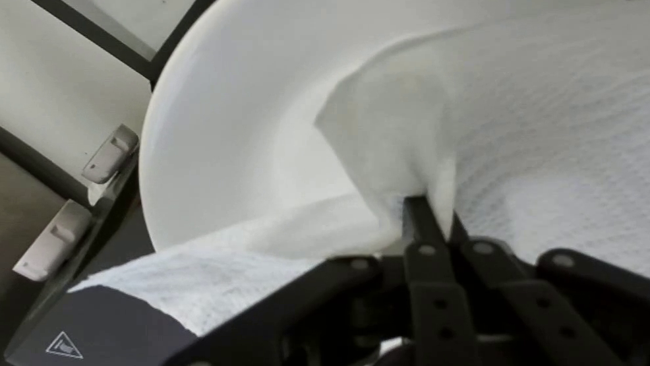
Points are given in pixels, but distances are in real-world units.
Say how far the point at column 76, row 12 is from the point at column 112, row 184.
Approximately 11.0 cm.
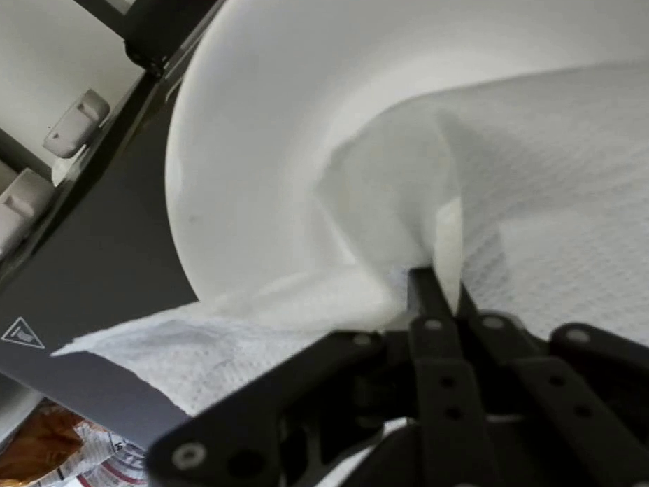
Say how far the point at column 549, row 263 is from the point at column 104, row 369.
Approximately 17.1 cm.
